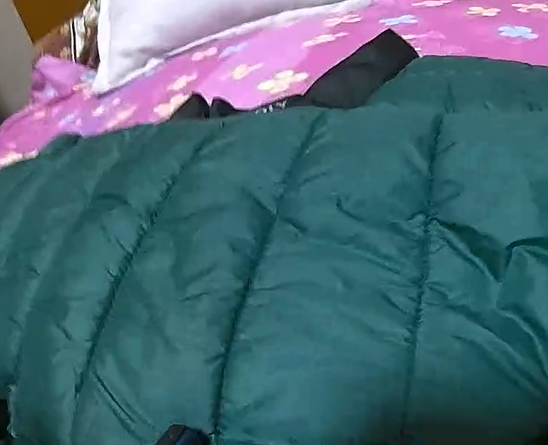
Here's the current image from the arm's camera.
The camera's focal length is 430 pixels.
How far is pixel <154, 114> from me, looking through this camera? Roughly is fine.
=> It's 17 inches away.
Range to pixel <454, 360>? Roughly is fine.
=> 3 inches from the camera.
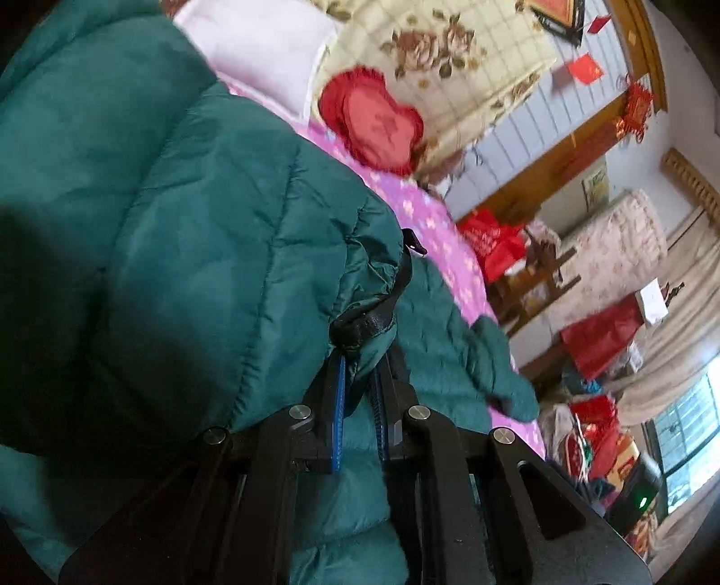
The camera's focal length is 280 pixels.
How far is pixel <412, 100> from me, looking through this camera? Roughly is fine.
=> It's 33 inches away.
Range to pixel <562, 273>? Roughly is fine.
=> 53 inches from the camera.
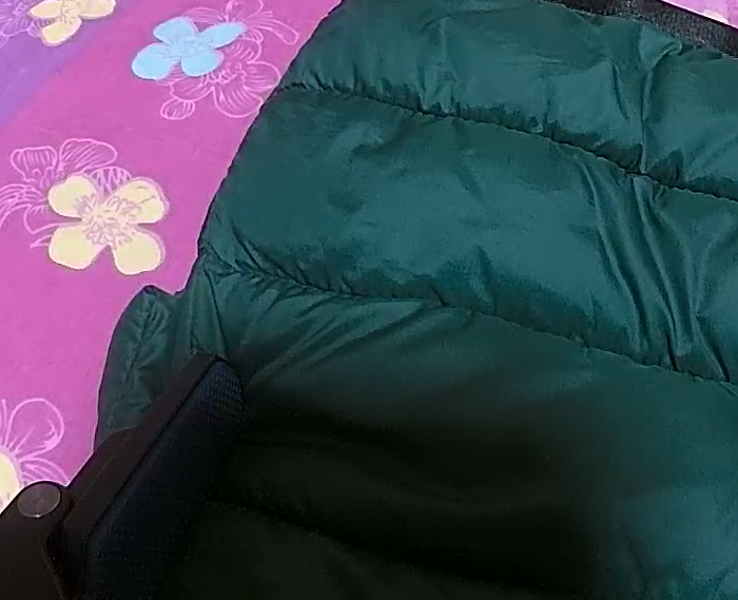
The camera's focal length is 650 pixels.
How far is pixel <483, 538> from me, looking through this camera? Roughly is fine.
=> It's 4 inches away.
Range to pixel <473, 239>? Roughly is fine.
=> 4 inches from the camera.
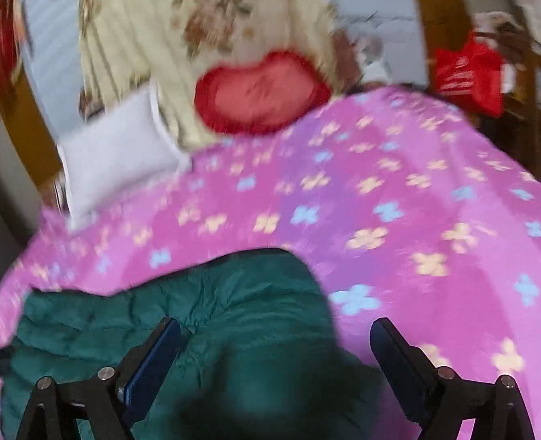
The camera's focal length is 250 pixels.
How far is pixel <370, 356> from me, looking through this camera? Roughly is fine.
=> It's 7 inches away.
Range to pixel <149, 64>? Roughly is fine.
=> 27 inches from the camera.
